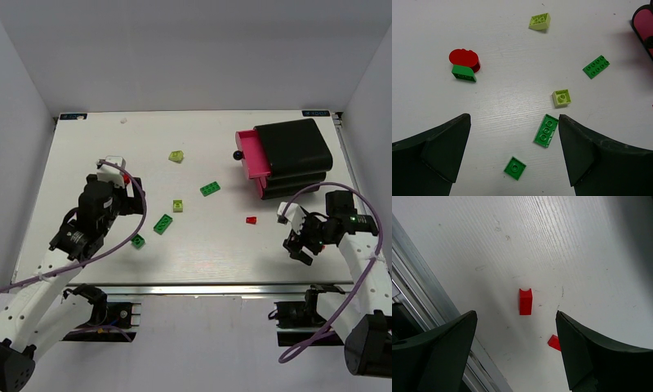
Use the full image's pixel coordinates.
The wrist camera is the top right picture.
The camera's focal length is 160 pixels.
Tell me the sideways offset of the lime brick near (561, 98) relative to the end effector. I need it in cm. 9.8 cm to the right
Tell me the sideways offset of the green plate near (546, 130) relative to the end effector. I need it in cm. 6.1 cm to the right
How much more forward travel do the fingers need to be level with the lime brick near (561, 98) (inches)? Around 5.8 in
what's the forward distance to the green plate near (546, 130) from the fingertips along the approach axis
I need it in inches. Around 3.3 in
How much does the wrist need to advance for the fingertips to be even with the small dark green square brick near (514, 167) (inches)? Around 0.4 in
